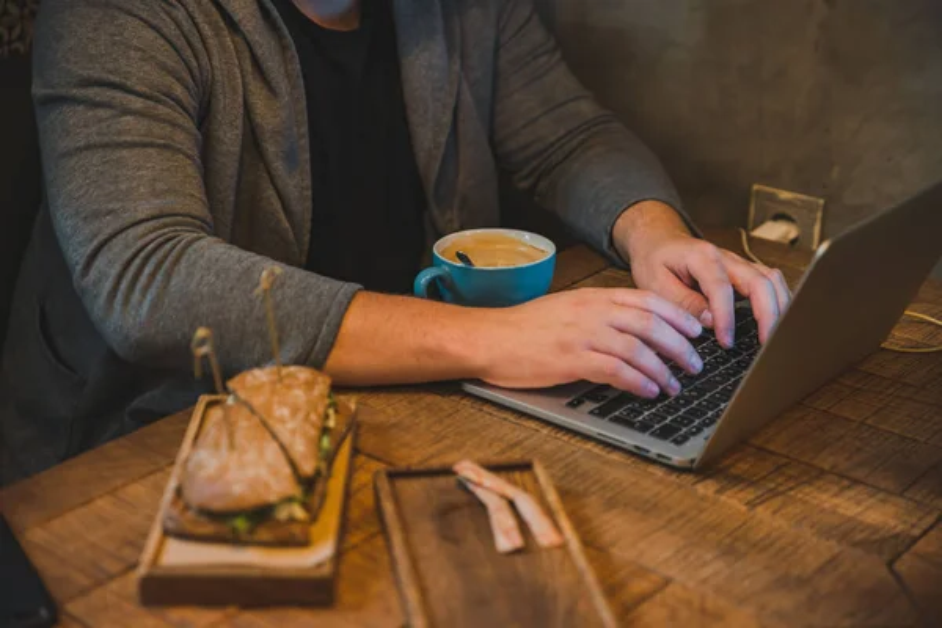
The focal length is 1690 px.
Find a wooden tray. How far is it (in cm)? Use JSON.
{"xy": [242, 575], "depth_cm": 117.8}
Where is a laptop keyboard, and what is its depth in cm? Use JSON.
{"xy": [691, 396], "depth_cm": 145.8}
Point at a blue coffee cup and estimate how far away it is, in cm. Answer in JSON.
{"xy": [489, 277], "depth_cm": 158.9}
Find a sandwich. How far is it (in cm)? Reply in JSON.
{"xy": [261, 460], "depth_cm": 122.7}
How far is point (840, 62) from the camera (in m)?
1.92
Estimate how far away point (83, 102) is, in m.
1.56
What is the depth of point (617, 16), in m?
2.12
